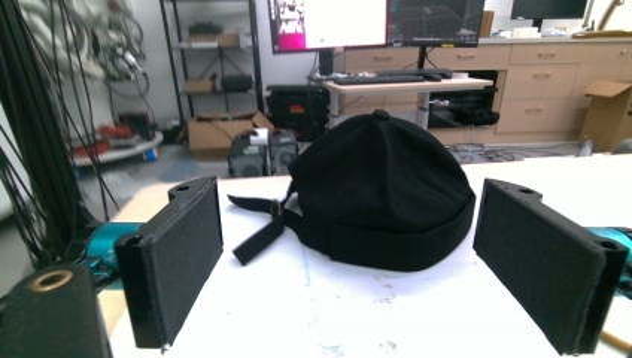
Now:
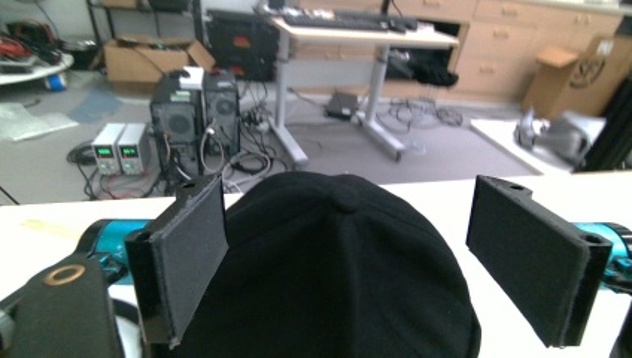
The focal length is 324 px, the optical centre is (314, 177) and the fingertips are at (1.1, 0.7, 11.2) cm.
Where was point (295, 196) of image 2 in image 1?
[351, 121]
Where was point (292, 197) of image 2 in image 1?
[349, 122]
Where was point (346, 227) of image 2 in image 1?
[383, 125]
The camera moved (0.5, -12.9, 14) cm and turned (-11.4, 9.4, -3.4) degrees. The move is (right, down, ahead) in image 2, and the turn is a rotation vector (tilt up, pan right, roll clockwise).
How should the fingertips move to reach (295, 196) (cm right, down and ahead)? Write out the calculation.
In image 1: (351, 121)
Lens distortion: small
Corrected for the turn = (351, 121) rotated by (11.4, -9.4, 3.4) degrees = (304, 53)
Disparity in y = 53 - 196 = -143 px
Pixels from centre = 53 - 177 = -124 px
Depth = (focal length * move down - pixels from centre * move ahead) / disparity = (324 * (-12.9) - (-124) * 14) / (-143) = (-4179.6 - (-1736)) / (-143) = -2443.6 / (-143) = 17.1 cm
Right of the camera = (x - centre x) * depth / focal length = (295 - 314) * 17.1 / 324 = -1.0 cm
Down from the camera = (y - centre y) * depth / focal length = (196 - 177) * 17.1 / 324 = 1.0 cm
From the fingertips = (right, down, depth) - fingertips = (-1.0, 1.0, 17.1) - (1.1, 0.7, 11.2) = (-2.1, 0.3, 5.9) cm
Would the fingertips close on that exact spot? no
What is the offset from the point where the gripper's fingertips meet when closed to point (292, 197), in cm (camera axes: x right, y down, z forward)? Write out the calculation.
In image 1: (349, 122)
Lens distortion: small
Corrected for the turn = (349, 122) rotated by (11.4, -9.4, 3.4) degrees = (301, 54)
Disparity in y = 54 - 197 = -143 px
Pixels from centre = 54 - 177 = -123 px
Depth = (focal length * move down - pixels from centre * move ahead) / disparity = (324 * (-12.9) - (-123) * 14) / (-143) = (-4179.6 - (-1722)) / (-143) = -2457.6 / (-143) = 17.2 cm
Right of the camera = (x - centre x) * depth / focal length = (292 - 314) * 17.2 / 324 = -1.2 cm
Down from the camera = (y - centre y) * depth / focal length = (197 - 177) * 17.2 / 324 = 1.1 cm
From the fingertips = (right, down, depth) - fingertips = (-1.2, 1.1, 17.2) - (1.1, 0.7, 11.2) = (-2.3, 0.4, 6.0) cm
Would the fingertips close on that exact spot? no
